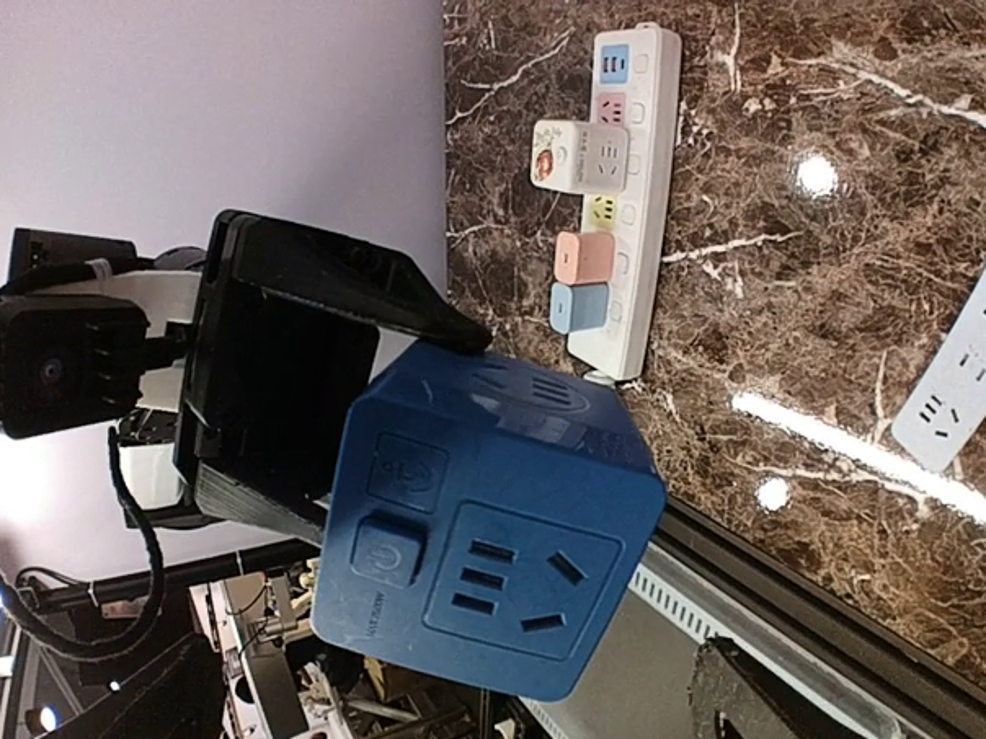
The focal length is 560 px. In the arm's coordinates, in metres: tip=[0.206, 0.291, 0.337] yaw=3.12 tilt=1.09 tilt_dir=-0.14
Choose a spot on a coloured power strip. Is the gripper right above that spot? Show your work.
Coloured power strip: pixel (601, 302)
Going straight down, the gripper lands at: (553, 637)
Gap right in the image ≈ -0.292 m (measured parallel to the ground, though from here the point appears right of the landing spot)
Gap up in the image ≈ -0.003 m
Image right, in the arm's axes = (cos(yaw), sin(yaw)) = (cos(3.12), sin(3.12)) = (-1.000, 0.022)
Image up, in the arm's axes = (-sin(yaw), cos(yaw)) = (-0.022, -1.000)
Move = gap right * image right + gap up * image up = -0.292 * (-1.000, 0.022) + (-0.003) * (-0.022, -1.000) = (0.292, -0.003) m
Goal = tip + move = (0.206, 0.291) + (0.292, -0.003) = (0.498, 0.288) m
Distance to move = sqrt(0.292^2 + (-0.003)^2) = 0.292 m
Lined up (within 0.02 m)? 0.292 >= 0.02, so no
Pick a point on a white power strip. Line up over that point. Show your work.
White power strip: pixel (634, 61)
Going straight down, the gripper lands at: (553, 637)
Gap right in the image ≈ -0.262 m (measured parallel to the ground, though from here the point appears right of the landing spot)
Gap up in the image ≈ 0.201 m
Image right, in the arm's axes = (cos(yaw), sin(yaw)) = (cos(3.12), sin(3.12)) = (-1.000, 0.022)
Image up, in the arm's axes = (-sin(yaw), cos(yaw)) = (-0.022, -1.000)
Move = gap right * image right + gap up * image up = -0.262 * (-1.000, 0.022) + 0.201 * (-0.022, -1.000) = (0.258, -0.207) m
Goal = tip + move = (0.206, 0.291) + (0.258, -0.207) = (0.464, 0.084) m
Distance to move = sqrt(0.258^2 + (-0.207)^2) = 0.331 m
Lined up before moving (within 0.02 m)? 0.331 >= 0.02, so no
